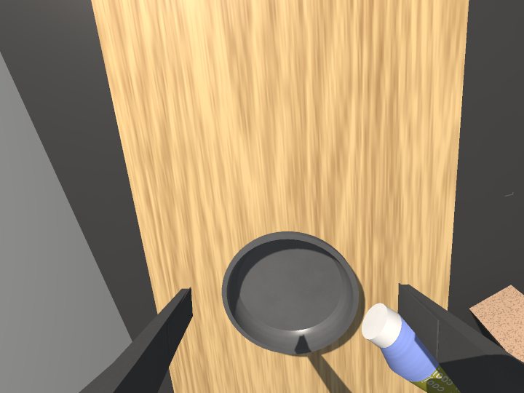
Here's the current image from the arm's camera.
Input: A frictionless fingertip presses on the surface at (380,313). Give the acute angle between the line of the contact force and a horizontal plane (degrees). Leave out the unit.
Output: 0
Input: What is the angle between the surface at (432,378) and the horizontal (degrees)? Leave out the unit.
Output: 7
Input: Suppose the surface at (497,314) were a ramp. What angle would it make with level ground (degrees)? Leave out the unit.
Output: 90
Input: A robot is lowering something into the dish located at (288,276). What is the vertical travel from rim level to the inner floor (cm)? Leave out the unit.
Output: 1.6
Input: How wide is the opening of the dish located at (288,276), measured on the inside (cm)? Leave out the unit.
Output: 10.3
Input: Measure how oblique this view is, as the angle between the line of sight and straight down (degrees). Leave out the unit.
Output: 17
